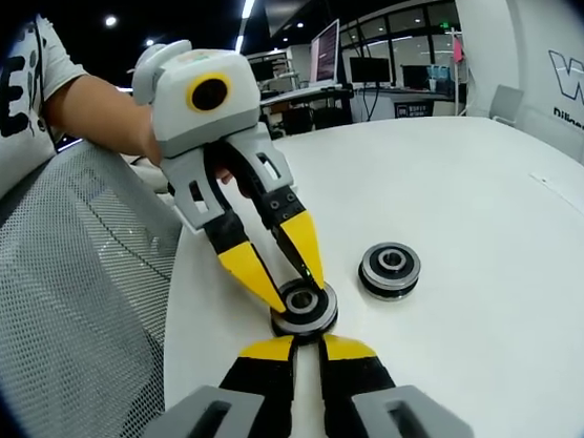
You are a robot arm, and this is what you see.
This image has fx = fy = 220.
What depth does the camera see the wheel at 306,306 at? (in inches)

5.0

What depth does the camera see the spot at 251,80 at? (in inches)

4.1

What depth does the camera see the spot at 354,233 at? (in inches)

7.9

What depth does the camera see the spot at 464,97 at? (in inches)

63.6

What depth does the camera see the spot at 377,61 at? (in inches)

82.9

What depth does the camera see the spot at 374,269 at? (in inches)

5.5

